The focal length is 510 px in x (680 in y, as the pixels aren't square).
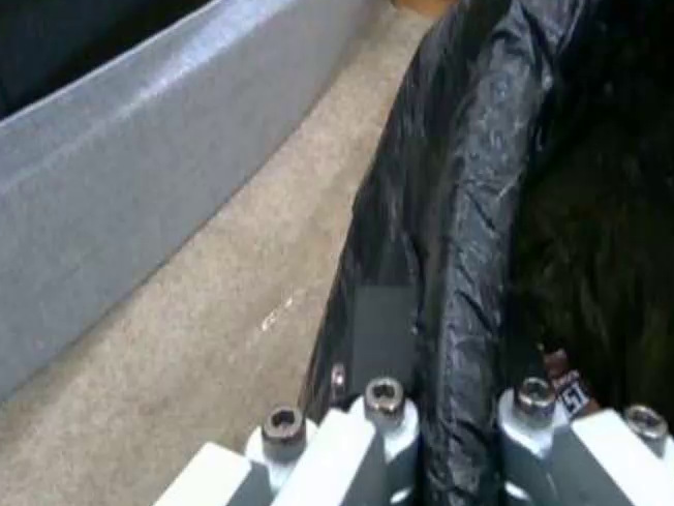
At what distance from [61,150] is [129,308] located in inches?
6.53

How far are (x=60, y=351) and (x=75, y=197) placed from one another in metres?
0.131

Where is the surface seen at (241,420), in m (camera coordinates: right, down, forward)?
(-0.093, 0.123, 0.498)

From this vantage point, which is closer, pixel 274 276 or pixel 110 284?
pixel 110 284

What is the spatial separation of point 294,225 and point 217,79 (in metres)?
0.164

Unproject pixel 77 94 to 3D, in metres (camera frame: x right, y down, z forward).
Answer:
(-0.216, -0.099, 0.441)

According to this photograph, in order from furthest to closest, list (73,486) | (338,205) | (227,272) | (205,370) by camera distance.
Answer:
1. (338,205)
2. (227,272)
3. (205,370)
4. (73,486)

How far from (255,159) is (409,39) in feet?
1.228

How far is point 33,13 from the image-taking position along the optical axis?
38.8 centimetres

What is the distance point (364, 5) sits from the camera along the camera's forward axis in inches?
33.33

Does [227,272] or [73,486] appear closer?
[73,486]

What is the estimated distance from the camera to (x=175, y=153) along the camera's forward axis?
0.526m

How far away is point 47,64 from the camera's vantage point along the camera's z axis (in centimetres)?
41.5

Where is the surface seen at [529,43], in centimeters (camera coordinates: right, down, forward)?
(4.5, -3.6, 11.5)

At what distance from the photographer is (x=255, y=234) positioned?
0.621 m

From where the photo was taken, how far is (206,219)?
0.613 metres

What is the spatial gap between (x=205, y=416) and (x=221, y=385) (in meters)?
0.029

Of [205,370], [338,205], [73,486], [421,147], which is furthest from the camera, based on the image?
[338,205]

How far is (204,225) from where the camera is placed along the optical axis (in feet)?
2.018

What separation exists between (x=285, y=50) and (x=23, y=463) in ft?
1.374

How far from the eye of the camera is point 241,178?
64.0 cm

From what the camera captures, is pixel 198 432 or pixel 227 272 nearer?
pixel 198 432

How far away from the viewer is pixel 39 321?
47.2cm
